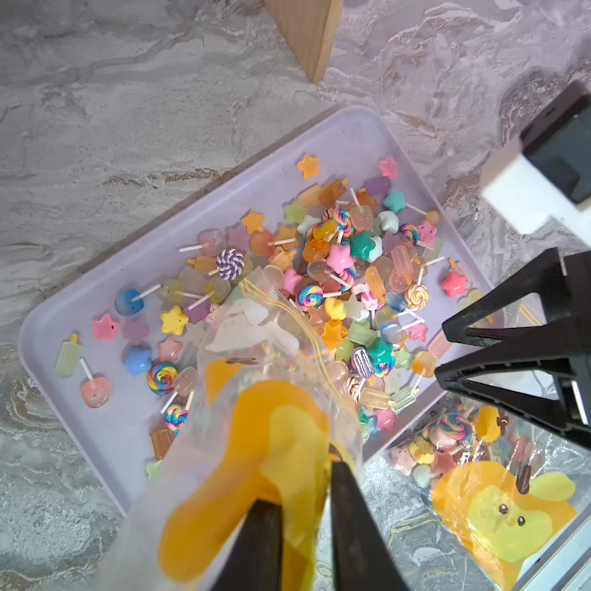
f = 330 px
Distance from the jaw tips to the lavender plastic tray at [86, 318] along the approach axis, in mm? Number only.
182

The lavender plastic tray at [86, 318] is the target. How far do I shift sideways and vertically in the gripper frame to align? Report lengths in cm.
left: 19.1; down: 6.1

